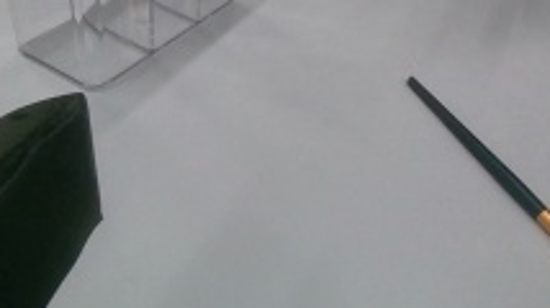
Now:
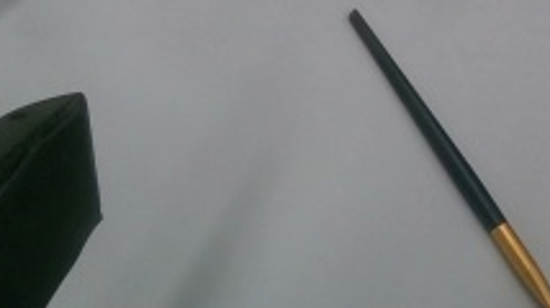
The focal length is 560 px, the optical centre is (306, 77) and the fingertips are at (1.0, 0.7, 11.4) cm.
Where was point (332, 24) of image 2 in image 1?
[395, 87]
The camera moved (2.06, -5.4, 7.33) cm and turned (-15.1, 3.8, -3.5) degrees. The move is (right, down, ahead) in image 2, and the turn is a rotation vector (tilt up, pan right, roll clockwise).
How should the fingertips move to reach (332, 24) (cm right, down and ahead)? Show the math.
Match in image 1: (395, 87)
Lens distortion: small
Without the rotation = (395, 87) rotated by (15.1, -3.8, 3.5) degrees = (363, -58)
Shift in y = -58 − 24 = -82 px
Pixels from centre = -58 − 77 = -135 px
Depth = (focal length × move down − pixels from centre × move ahead) ÷ shift = (560 × (-5.4) − (-135) × 7.33) ÷ (-82) = (-3024 − (-989.55)) ÷ (-82) = -2034.45 ÷ (-82) = 24.8 cm
Right of the camera = (x − centre x) × depth ÷ focal length = (332 − 306) × 24.8 ÷ 560 = 1.2 cm
Down from the camera = (y − centre y) × depth ÷ focal length = (24 − 77) × 24.8 ÷ 560 = -2.3 cm
From the fingertips = (right, down, depth) − fingertips = (1.2, -2.3, 24.8) − (1.0, 0.7, 11.4) = (0.2, -3.0, 13.4) cm
Between the fingers? no
